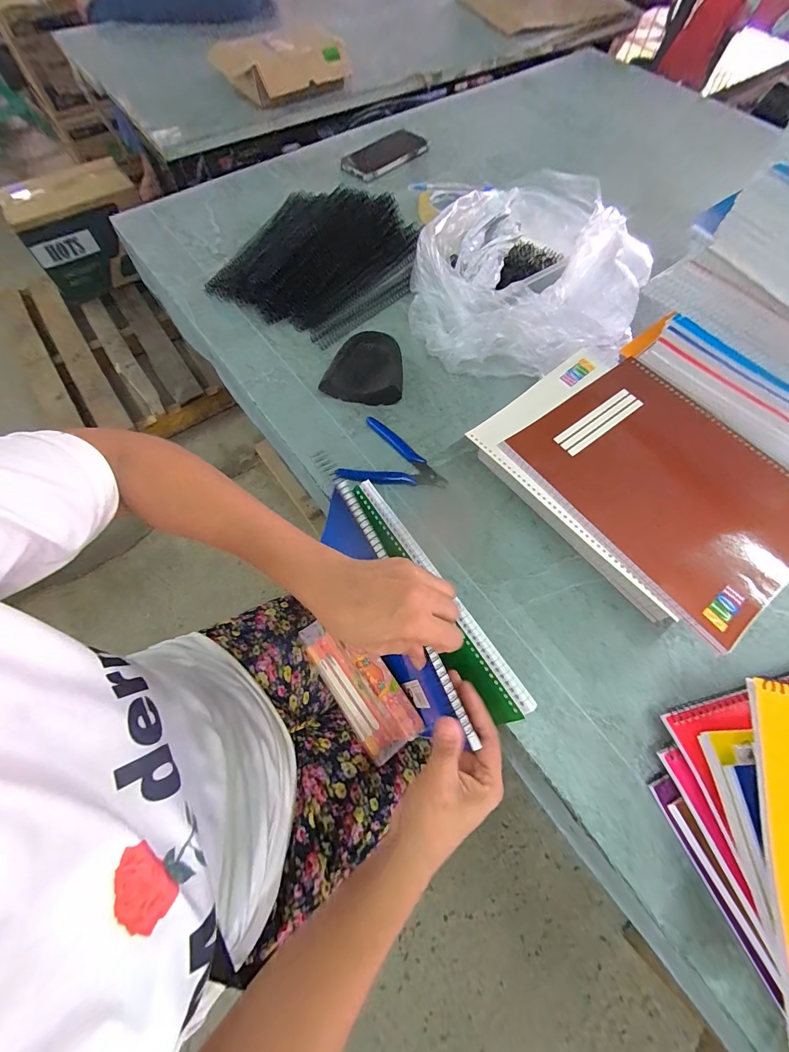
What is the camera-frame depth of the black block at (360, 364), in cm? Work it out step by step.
Edge pixels: (320, 381), (403, 381)
Real span parallel to the image plane ≈ 10.8 cm
Apparent span = 403 - 320 = 83 px
Focal length ≈ 380 px
Depth = focal length × real span / apparent span = 380 × 10.8 / 83 = 49.4 cm
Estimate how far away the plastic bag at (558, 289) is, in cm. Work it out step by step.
Edge pixels: (411, 275), (651, 275)
Real span parallel to the image plane ≈ 32.6 cm
Apparent span = 651 - 411 = 240 px
Depth = focal length × real span / apparent span = 380 × 32.6 / 240 = 51.6 cm
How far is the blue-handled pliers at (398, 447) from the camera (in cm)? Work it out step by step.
Edge pixels: (334, 475), (439, 475)
Real span parallel to the image plane ≈ 12.2 cm
Apparent span = 439 - 334 = 105 px
Depth = focal length × real span / apparent span = 380 × 12.2 / 105 = 44.2 cm
